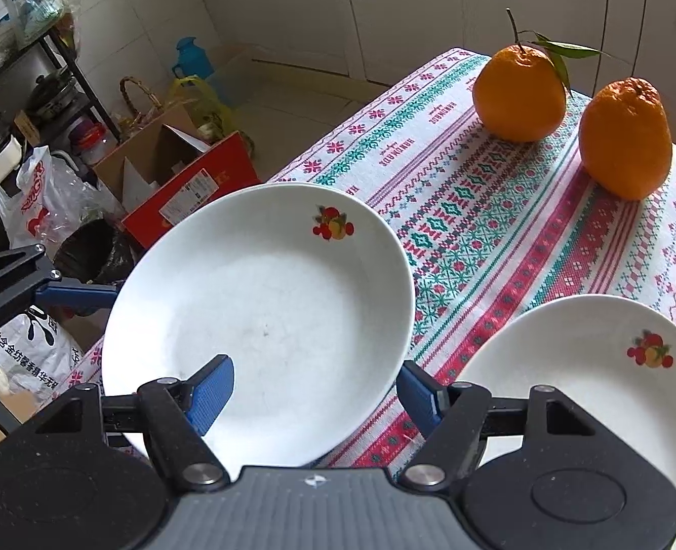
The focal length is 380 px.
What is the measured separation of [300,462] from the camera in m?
0.14

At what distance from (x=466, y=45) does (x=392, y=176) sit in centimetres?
83.5

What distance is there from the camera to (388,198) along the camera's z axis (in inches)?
10.50

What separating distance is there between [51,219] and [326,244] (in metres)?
0.99

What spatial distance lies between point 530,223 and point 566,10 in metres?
0.75

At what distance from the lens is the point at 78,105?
0.99m

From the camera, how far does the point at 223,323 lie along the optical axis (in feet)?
0.71

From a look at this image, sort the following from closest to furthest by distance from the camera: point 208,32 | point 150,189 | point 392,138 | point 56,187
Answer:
point 392,138 < point 150,189 < point 56,187 < point 208,32

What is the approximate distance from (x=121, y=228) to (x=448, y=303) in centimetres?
83.4

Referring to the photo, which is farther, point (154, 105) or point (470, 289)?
point (154, 105)

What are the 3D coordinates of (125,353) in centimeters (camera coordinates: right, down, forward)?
(-11.3, 4.2, 17.6)

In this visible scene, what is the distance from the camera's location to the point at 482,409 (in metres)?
0.08

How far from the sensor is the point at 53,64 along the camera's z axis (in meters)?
0.97

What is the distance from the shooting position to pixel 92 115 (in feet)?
3.59

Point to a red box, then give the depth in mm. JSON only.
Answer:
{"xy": [186, 188], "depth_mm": 706}

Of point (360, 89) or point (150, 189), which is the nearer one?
point (150, 189)

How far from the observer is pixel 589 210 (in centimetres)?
22.9

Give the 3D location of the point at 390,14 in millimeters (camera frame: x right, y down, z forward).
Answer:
(165, -755, 903)
